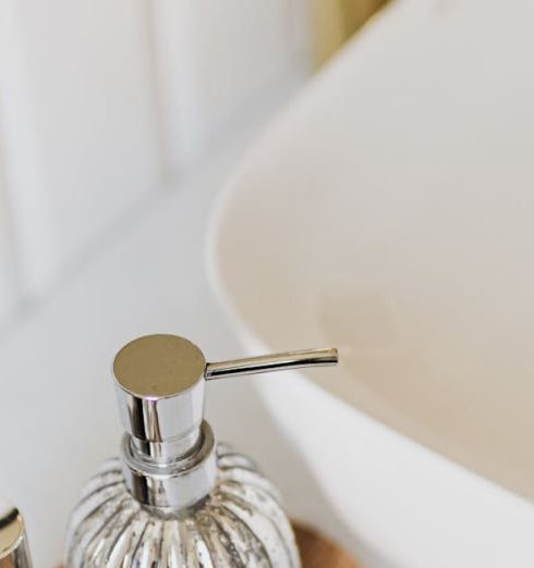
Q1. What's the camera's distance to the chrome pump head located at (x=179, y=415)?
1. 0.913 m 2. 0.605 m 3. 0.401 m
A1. 2.

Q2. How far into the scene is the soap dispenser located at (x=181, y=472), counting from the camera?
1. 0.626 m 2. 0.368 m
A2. 1.

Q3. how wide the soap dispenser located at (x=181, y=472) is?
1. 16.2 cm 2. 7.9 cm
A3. 2.

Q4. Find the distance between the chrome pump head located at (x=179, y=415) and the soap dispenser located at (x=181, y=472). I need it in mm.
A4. 30 mm

